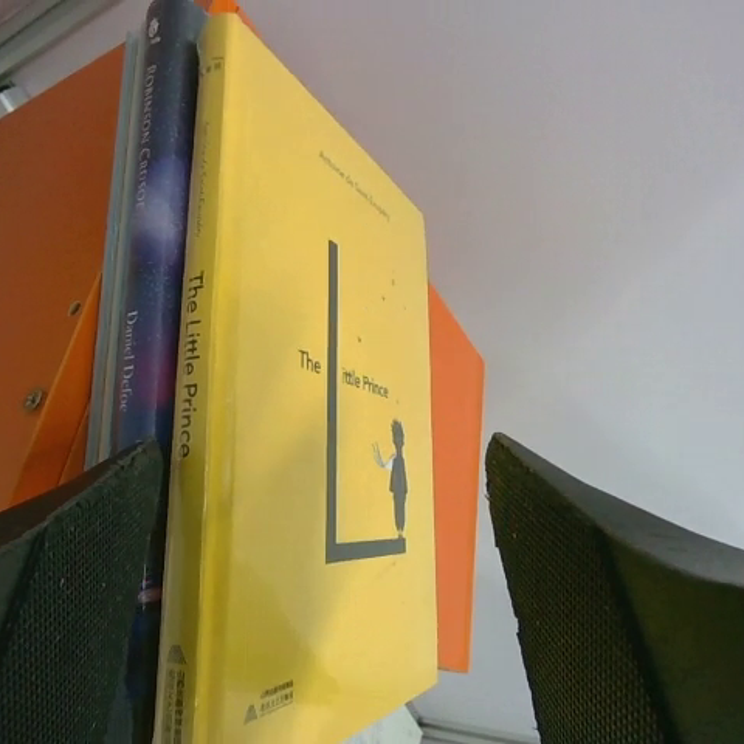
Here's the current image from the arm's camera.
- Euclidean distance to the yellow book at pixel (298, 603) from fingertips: 2 inches.
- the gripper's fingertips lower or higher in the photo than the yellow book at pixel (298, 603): Higher.
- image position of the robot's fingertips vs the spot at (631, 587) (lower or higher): Higher.
